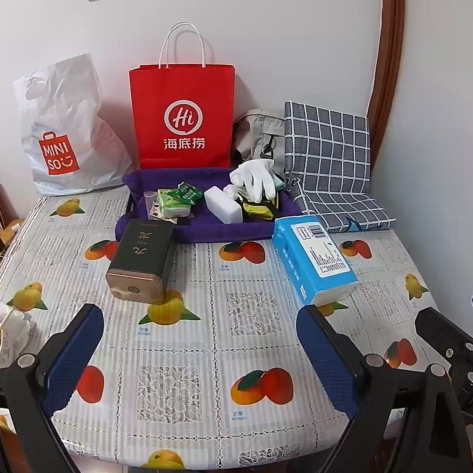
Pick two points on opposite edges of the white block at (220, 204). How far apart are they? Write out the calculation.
Real span ≈ 9.4 cm
Opposite edges: (205, 191), (241, 222)
Span in pixels = sqrt((241 - 205)^2 + (222 - 191)^2) = 48 px
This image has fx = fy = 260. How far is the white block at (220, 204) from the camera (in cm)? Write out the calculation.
Depth = focal length * real span / span in pixels = 260 * 9.4 / 48 = 50.9 cm
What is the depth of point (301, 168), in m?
0.546
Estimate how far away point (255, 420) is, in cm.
25.0
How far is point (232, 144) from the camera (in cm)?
63.6
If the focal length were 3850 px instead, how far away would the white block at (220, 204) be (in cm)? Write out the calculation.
Depth = focal length * real span / span in pixels = 3850 * 9.4 / 48 = 754.0 cm
